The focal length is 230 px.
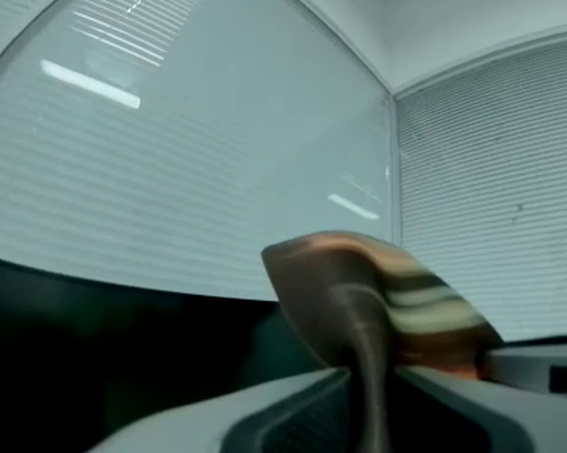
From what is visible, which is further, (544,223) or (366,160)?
(366,160)

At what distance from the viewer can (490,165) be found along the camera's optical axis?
65.8cm

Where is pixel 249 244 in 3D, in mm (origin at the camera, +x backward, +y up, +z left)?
(-603, -46, 86)

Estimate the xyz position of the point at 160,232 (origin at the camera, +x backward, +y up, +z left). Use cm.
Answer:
(-49.5, -0.8, 25.9)

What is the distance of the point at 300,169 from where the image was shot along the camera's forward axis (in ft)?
2.451

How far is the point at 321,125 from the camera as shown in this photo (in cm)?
84.2

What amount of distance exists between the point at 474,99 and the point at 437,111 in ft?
0.612

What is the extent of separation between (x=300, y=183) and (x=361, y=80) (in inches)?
30.30

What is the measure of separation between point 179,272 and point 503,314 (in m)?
0.942

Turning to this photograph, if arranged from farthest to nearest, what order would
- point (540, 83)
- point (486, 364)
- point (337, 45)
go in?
point (337, 45) → point (540, 83) → point (486, 364)

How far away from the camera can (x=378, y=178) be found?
0.970 meters

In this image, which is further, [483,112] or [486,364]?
[483,112]

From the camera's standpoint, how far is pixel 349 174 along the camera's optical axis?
86.9cm

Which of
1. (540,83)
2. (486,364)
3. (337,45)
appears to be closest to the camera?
(486,364)

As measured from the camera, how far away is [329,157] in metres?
0.829

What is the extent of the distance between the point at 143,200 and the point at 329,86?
82.0 cm

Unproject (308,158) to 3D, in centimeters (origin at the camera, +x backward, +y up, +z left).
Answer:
(-77.4, 22.6, -7.5)

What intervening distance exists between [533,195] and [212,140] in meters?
1.033

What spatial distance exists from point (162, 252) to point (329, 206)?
0.518 metres

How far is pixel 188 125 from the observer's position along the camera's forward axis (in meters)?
0.569

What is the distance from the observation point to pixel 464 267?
2.123ft

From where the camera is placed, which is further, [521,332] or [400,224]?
[400,224]

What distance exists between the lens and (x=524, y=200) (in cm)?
53.0
